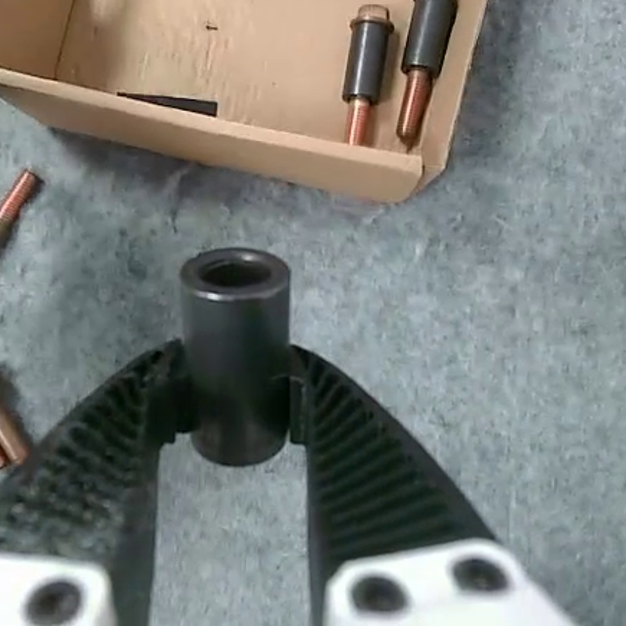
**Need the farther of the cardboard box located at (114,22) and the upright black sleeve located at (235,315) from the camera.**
It's the cardboard box.

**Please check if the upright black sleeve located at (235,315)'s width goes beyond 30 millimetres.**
No

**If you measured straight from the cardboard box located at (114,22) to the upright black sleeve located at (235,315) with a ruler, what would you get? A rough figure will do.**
roughly 27 centimetres

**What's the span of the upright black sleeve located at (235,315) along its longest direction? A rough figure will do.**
Maybe 4 centimetres.

